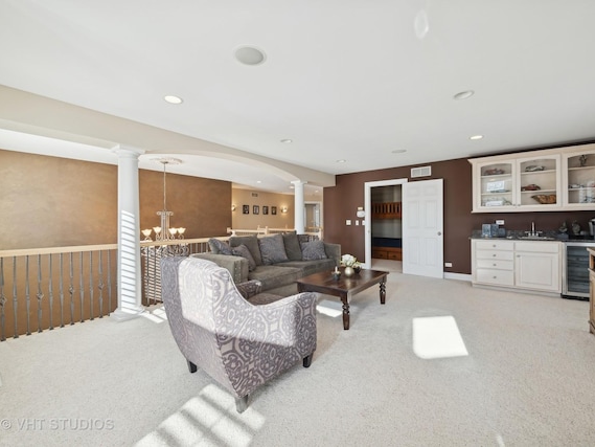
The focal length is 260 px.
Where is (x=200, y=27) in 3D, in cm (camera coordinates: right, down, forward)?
(-61, -123, 165)

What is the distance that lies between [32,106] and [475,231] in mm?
6485

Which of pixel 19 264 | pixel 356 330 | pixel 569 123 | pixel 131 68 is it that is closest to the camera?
pixel 131 68

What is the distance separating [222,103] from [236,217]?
7.54 metres

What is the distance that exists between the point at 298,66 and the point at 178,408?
101 inches

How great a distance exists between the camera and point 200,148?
3.90m

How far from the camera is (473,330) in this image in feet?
9.15

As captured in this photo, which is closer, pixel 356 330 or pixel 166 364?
pixel 166 364

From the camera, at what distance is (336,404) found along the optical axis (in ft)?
5.59

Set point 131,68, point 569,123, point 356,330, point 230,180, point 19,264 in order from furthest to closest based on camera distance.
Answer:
point 230,180 → point 19,264 → point 569,123 → point 356,330 → point 131,68

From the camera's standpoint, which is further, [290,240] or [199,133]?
[290,240]

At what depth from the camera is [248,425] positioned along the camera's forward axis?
1.55 m

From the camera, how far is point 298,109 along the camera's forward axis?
113 inches

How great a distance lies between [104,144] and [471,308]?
16.7ft

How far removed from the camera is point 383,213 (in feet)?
26.8

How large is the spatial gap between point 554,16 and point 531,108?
5.41 feet

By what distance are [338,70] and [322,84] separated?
0.24 m

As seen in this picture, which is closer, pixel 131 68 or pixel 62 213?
pixel 131 68

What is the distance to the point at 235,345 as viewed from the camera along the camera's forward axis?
1575 mm

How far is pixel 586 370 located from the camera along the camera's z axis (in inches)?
80.4

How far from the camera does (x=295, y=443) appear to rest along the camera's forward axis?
1418 mm

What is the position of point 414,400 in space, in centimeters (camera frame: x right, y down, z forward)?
(78, 117, 173)

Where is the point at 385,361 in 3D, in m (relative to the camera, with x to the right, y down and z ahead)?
(0.74, 1.17, 2.21)
